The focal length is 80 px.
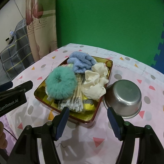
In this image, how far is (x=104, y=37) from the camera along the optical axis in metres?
0.41

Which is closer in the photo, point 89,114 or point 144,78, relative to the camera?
point 89,114

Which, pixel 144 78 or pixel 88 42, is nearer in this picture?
pixel 144 78

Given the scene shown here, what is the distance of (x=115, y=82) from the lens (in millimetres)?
204

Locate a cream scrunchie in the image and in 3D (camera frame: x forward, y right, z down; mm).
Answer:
(95, 82), at (172, 31, 0)

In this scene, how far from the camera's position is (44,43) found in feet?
1.54

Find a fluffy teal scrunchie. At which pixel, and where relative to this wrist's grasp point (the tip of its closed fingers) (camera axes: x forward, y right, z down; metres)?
[61, 83], offset (0.037, -0.056, -0.041)

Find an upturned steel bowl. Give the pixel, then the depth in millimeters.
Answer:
(124, 98), 163 millimeters

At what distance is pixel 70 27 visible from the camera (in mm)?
505

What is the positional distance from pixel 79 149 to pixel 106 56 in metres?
0.41

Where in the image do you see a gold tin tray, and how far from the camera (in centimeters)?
(89, 116), 18.0 centimeters

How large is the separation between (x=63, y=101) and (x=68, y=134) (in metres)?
0.08

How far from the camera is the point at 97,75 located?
0.569 ft

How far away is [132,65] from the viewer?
0.32m

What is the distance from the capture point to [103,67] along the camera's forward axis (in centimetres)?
18.4

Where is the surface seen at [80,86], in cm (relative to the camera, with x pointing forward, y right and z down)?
(17.9, -0.3, 1.0)

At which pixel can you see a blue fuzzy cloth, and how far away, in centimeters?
[81, 63], 18.9 centimeters

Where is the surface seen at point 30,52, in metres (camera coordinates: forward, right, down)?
(0.654, -0.549, -0.322)

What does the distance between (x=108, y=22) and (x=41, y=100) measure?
0.49 m

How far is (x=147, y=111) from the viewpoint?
0.524 ft

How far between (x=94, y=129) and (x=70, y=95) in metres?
0.10

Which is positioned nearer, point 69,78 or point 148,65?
point 69,78
